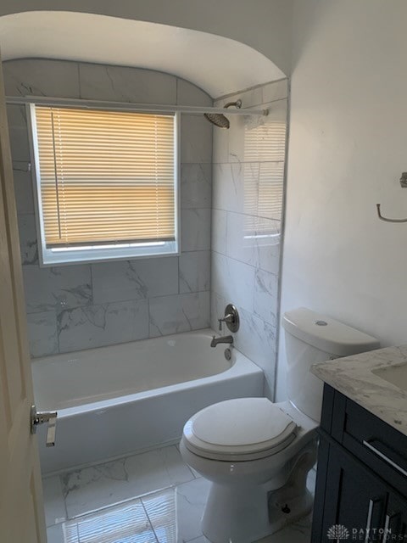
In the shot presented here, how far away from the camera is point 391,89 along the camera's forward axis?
1.49m

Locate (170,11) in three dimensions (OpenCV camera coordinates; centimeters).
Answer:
(-15, -116, 179)

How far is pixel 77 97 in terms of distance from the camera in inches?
95.6

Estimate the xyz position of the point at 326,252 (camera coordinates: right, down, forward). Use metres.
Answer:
(0.58, -0.09, 1.89)

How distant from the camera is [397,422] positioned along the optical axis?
1.01 m

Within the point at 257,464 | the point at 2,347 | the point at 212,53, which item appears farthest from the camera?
the point at 212,53

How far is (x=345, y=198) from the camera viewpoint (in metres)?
1.75

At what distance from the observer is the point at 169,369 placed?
2.98m

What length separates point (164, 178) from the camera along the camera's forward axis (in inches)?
110

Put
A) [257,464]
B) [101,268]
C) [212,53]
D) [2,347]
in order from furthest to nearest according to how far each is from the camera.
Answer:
[101,268] > [212,53] > [257,464] > [2,347]

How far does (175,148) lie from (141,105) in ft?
2.74

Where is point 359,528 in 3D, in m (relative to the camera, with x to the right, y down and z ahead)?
(0.47, 0.77, 1.20)

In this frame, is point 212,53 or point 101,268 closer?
point 212,53

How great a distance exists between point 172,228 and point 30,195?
0.97 meters

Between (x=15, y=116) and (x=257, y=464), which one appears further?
(x=15, y=116)

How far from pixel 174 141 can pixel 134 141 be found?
279mm

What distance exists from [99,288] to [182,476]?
1.29 metres

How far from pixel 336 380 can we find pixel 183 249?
1.88 meters

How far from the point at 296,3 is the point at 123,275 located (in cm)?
186

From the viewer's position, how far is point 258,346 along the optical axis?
2.53 meters

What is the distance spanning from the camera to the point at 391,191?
153cm

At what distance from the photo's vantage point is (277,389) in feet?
7.86

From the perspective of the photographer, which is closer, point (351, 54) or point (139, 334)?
point (351, 54)
